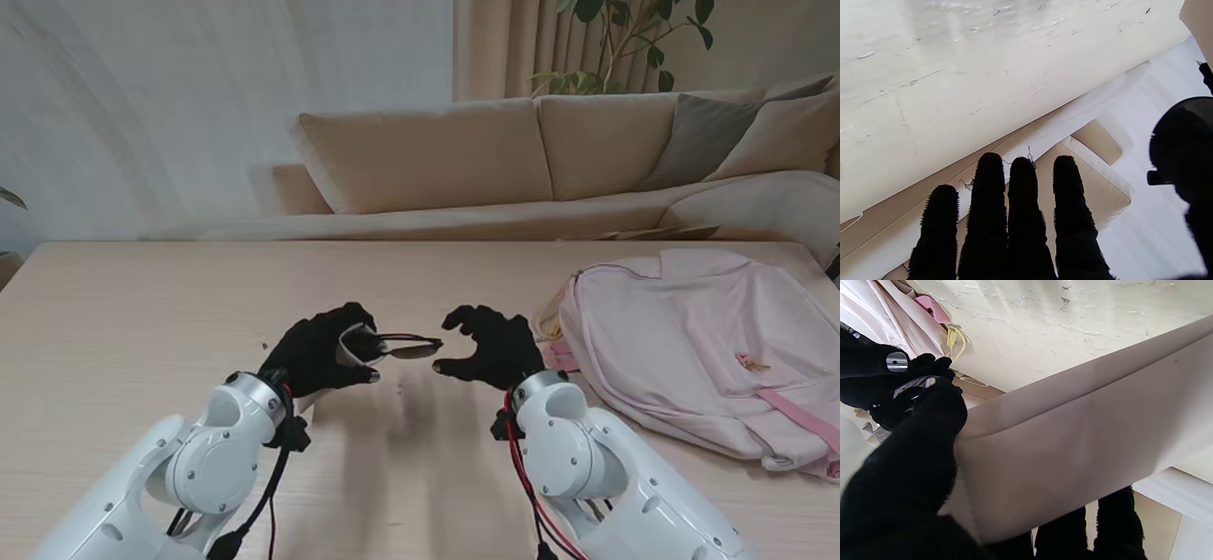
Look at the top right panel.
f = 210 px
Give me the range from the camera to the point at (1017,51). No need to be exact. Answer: 9 in
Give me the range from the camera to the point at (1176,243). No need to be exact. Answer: 18 in
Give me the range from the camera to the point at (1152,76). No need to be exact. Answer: 25 in
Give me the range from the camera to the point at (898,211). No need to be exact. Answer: 16 in
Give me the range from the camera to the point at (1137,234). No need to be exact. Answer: 19 in
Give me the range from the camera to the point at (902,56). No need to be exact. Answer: 6 in
